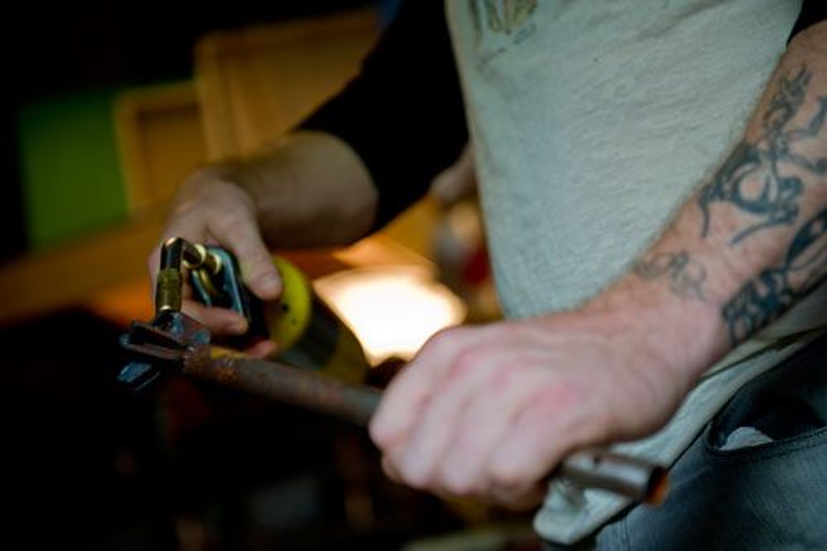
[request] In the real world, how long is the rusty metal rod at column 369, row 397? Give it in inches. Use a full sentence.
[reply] The physical length of the rusty metal rod at column 369, row 397 comes to roughly 13.4 in.
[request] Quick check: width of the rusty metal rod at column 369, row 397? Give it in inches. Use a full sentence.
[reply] The rusty metal rod at column 369, row 397 is roughly 1.0 in across.
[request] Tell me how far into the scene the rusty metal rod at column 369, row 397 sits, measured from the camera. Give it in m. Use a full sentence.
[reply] Measured from the camera, the rusty metal rod at column 369, row 397 is 0.886 m away.
